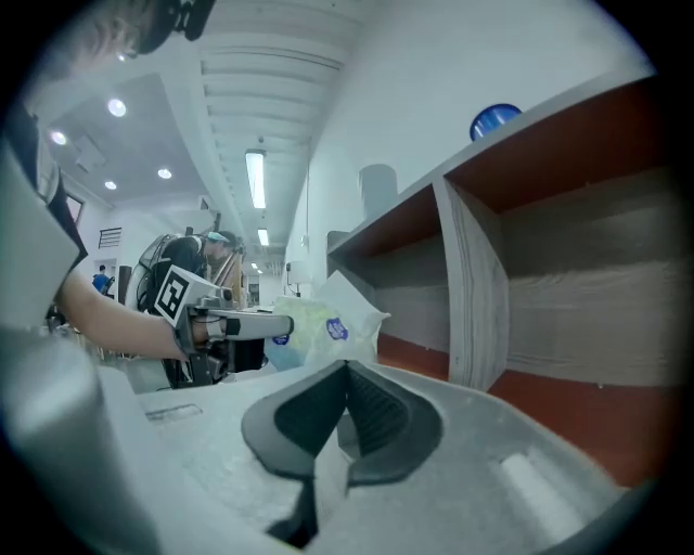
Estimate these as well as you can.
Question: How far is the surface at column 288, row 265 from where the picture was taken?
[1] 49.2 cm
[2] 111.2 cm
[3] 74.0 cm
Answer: 2

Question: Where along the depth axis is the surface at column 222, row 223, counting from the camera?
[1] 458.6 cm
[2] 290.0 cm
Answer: 2

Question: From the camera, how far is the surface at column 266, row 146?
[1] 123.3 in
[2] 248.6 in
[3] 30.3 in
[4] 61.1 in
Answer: 4

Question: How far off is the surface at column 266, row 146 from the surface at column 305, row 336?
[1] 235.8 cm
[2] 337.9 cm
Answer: 1

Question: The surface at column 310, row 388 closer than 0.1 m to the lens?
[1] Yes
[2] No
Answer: 1

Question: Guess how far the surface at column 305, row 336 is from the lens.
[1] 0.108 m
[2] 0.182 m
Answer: 2

